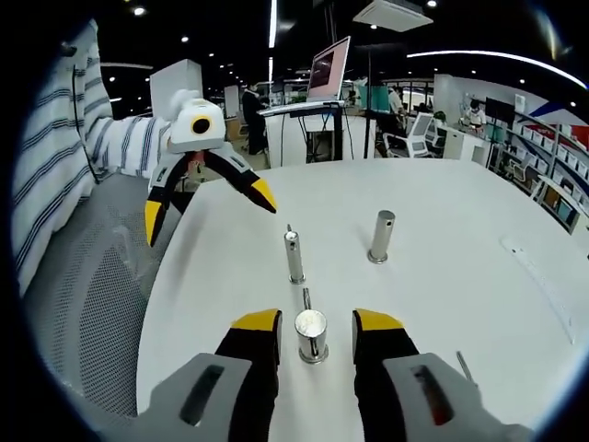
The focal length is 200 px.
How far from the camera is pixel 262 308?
186mm

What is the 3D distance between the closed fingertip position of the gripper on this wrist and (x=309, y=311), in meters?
0.015

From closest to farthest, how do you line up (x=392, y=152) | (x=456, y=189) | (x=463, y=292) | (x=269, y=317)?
(x=269, y=317), (x=463, y=292), (x=456, y=189), (x=392, y=152)

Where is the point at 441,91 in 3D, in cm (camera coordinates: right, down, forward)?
(362.9, -364.0, 338.2)

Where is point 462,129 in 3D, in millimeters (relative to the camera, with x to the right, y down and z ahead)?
(3269, -2038, 2753)

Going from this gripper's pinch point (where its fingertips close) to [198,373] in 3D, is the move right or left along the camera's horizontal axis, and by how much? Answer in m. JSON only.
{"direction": "left", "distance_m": 0.044}

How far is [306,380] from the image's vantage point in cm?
12.3

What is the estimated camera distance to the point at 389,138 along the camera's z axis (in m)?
1.962

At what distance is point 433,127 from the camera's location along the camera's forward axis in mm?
2489

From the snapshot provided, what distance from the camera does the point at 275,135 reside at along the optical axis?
1935 mm

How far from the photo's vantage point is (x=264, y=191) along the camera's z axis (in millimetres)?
243

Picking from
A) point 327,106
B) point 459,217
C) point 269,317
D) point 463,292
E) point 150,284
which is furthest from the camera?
point 327,106

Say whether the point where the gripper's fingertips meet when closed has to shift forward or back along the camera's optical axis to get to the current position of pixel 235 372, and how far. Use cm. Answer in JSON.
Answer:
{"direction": "back", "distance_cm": 7.2}

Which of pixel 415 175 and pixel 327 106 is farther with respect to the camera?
pixel 327 106

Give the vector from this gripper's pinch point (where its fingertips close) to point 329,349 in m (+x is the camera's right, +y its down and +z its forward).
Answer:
(0.016, 0.046, 0.022)

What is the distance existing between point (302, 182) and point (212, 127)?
25.7 cm

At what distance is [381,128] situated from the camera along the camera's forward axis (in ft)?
6.708

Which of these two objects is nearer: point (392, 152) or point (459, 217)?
point (459, 217)

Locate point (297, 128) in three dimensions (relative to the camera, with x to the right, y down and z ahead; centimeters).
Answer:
(-9.4, -99.3, 181.5)

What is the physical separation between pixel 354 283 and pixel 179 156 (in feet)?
0.886

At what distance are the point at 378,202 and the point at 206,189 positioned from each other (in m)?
0.406

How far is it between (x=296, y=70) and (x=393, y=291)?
565.7cm

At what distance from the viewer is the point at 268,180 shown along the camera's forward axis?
0.454 metres

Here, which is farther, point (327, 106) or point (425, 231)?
point (327, 106)

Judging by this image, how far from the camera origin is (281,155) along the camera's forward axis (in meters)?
2.011

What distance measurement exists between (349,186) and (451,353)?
1.180ft

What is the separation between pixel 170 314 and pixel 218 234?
0.152 meters
